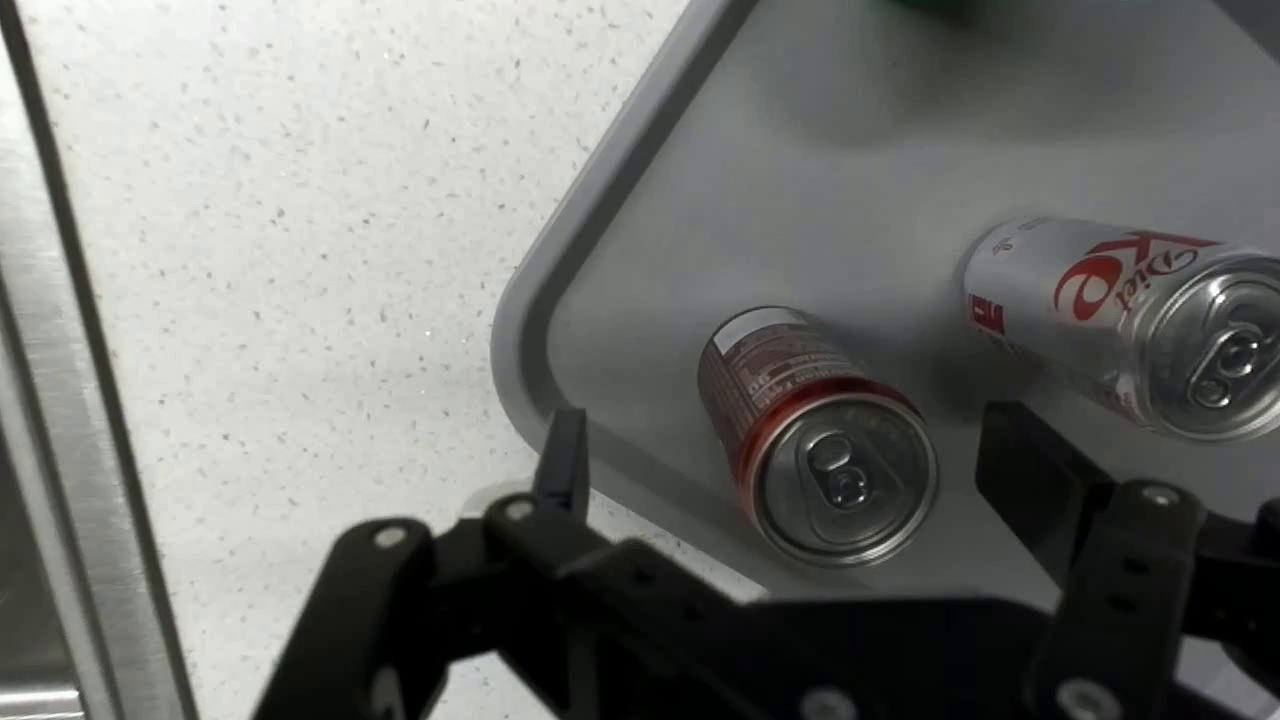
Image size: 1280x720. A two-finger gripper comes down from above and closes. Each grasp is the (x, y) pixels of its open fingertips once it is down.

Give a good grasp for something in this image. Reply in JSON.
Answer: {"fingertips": [[714, 509], [916, 367]]}

